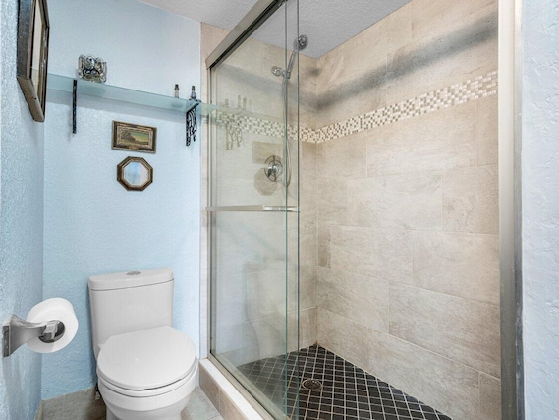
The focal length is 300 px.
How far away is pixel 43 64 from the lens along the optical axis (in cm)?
113

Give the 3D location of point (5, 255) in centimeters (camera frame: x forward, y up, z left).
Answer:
(62, -10, 58)

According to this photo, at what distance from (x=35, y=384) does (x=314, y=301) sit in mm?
1832

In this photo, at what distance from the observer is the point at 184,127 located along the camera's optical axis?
194 centimetres

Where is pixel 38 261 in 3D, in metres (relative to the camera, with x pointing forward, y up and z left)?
(1.35, -0.23, 1.10)

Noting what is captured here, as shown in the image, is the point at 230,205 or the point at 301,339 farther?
the point at 301,339

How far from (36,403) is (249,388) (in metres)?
0.99

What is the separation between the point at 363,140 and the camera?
2.17 meters

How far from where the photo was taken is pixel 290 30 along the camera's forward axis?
1.36 m

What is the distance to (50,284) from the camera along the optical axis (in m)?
1.55

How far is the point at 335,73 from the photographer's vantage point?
7.92ft

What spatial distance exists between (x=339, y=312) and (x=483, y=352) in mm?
975

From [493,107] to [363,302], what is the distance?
1378 millimetres

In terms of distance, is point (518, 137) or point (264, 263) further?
point (264, 263)

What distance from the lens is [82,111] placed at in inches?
64.3

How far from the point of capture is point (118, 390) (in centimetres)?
114

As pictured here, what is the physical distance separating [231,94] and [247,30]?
1.13ft

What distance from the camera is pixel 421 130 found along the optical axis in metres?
1.82

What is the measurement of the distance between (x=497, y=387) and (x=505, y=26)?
154 centimetres

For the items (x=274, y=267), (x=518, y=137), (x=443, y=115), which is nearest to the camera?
(x=518, y=137)

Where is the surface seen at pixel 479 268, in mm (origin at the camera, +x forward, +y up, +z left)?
(1545, -289, -994)

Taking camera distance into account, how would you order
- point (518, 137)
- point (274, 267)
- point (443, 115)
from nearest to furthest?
point (518, 137), point (274, 267), point (443, 115)

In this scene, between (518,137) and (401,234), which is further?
(401,234)
